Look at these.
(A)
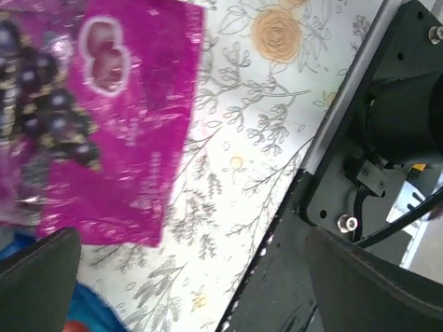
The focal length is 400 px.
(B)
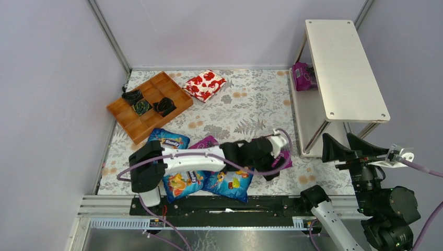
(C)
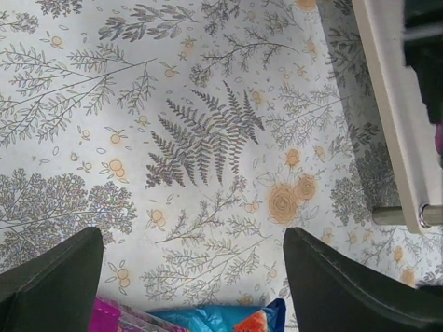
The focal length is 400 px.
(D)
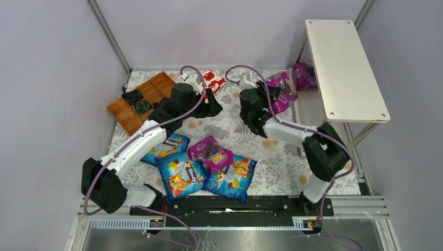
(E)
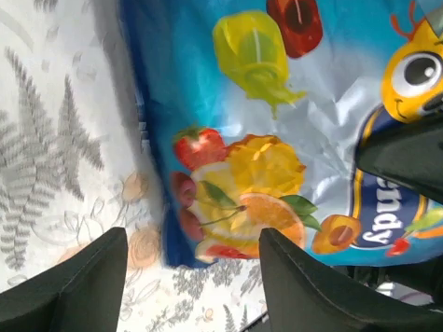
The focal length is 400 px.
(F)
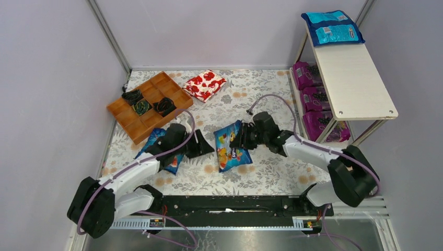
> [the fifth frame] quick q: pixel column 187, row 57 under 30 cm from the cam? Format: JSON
{"estimate": true}
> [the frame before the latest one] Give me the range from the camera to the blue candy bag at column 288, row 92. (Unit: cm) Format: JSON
{"estimate_cm": 17.3}
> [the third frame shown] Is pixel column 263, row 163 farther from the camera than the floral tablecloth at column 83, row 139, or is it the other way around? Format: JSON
{"estimate": "pixel column 263, row 163"}
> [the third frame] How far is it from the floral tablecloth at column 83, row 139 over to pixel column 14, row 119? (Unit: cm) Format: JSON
{"estimate_cm": 5.6}
